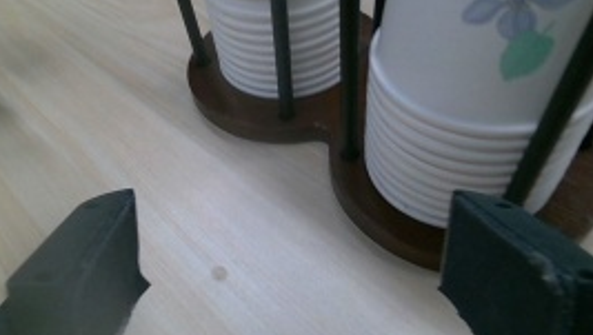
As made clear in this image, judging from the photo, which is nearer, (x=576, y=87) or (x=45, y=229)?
(x=576, y=87)

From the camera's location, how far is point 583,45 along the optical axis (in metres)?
0.114

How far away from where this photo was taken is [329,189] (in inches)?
8.36

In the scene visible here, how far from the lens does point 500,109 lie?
139 millimetres

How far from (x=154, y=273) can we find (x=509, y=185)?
133mm

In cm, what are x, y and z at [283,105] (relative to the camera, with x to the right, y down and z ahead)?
(-0.7, -2.8, 21.8)

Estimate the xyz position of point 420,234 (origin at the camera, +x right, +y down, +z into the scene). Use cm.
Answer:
(4.5, 2.5, 18.0)

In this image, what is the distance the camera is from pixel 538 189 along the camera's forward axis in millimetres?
169

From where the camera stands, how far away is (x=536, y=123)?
0.141 m

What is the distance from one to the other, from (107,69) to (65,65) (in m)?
0.032

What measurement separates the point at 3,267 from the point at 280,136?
0.447ft

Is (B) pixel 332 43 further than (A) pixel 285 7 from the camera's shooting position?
Yes

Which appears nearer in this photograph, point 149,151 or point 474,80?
point 474,80

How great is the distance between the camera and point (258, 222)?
0.665ft

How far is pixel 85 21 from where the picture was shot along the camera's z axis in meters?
0.322

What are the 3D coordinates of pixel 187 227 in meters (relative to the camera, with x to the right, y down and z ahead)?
(-0.047, 0.026, 0.204)

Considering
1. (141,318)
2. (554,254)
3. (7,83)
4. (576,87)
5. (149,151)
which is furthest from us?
(7,83)

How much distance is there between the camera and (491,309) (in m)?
0.087

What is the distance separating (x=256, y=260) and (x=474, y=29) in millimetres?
114

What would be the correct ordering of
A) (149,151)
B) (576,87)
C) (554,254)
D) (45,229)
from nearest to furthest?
1. (554,254)
2. (576,87)
3. (45,229)
4. (149,151)

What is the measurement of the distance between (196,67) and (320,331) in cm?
15.5

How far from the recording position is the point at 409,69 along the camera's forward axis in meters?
0.148

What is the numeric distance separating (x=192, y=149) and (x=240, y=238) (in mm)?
59
